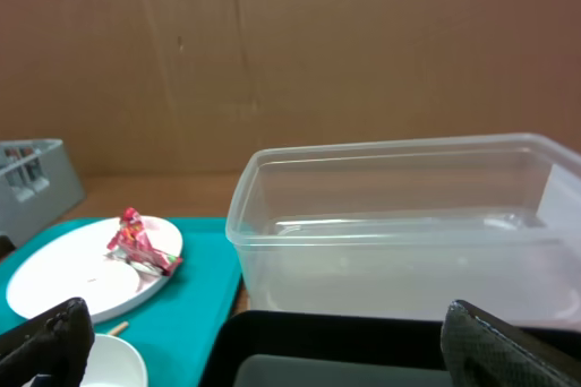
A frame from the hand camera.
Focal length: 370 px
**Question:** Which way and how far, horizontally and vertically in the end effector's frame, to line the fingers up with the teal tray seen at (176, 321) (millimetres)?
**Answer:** Left: 85 millimetres, down: 190 millimetres.

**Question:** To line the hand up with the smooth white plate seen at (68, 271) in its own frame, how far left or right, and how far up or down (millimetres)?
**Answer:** Left: 232 millimetres, down: 199 millimetres.

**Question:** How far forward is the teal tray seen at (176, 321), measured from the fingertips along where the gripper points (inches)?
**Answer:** About 7.4 inches.

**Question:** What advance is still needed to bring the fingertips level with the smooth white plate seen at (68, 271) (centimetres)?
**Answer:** About 27.3 centimetres.

